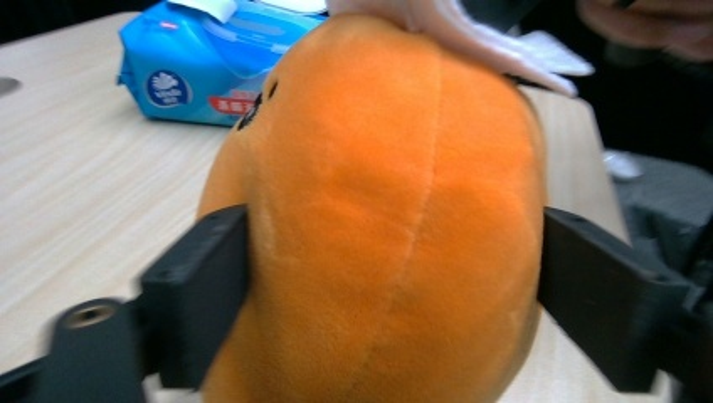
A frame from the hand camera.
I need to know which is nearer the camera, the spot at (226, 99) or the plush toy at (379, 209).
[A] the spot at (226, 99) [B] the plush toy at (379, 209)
[B]
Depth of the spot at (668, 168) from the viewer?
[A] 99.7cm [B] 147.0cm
[B]
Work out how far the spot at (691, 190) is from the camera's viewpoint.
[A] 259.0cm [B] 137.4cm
[B]
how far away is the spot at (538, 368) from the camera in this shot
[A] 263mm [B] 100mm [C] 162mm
[C]
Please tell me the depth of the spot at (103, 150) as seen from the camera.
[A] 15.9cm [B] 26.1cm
[B]
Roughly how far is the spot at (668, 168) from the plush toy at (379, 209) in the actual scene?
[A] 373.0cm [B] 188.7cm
[B]
